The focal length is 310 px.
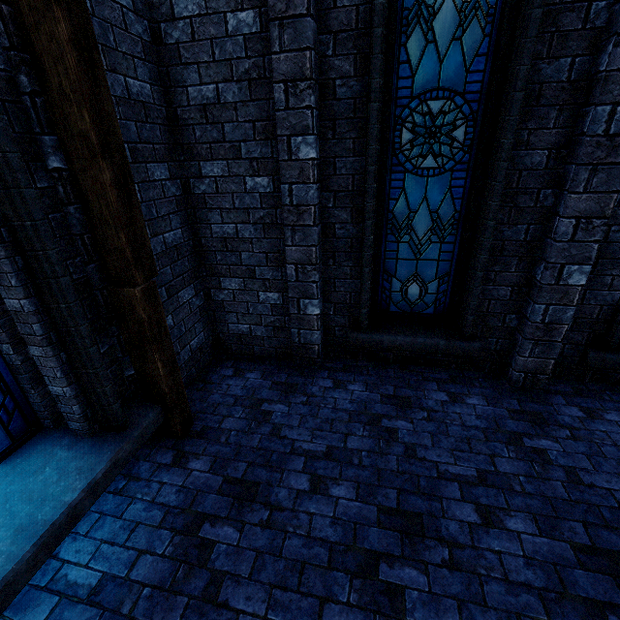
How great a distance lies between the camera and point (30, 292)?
7.29 ft

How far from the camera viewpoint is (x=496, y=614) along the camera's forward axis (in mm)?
2115

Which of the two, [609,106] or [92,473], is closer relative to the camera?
[92,473]

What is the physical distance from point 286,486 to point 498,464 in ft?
7.01

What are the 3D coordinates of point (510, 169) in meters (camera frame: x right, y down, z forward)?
(2.14, -1.51, 3.31)

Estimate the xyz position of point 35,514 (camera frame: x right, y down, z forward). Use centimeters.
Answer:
(-196, 146, 221)

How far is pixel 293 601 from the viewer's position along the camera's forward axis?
2.22 meters

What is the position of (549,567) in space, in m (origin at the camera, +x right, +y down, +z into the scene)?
(1.81, 1.94, 2.34)

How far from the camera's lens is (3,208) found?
6.55 ft

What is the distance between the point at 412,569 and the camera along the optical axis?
2363mm

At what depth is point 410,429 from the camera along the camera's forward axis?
356 centimetres

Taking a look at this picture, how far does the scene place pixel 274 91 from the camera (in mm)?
3232

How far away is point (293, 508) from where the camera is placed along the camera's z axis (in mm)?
2807

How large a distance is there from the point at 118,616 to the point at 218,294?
338 centimetres

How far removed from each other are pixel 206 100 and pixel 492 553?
200 inches

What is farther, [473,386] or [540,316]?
[473,386]

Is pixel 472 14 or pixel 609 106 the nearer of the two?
pixel 609 106

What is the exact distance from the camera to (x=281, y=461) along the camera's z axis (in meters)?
3.24

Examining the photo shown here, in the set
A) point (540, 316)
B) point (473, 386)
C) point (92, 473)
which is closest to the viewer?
point (92, 473)

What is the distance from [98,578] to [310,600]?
64.3 inches

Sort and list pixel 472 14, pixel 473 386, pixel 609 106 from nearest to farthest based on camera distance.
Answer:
1. pixel 609 106
2. pixel 472 14
3. pixel 473 386

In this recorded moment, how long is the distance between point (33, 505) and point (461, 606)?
124 inches

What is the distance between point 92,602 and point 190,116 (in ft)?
15.0
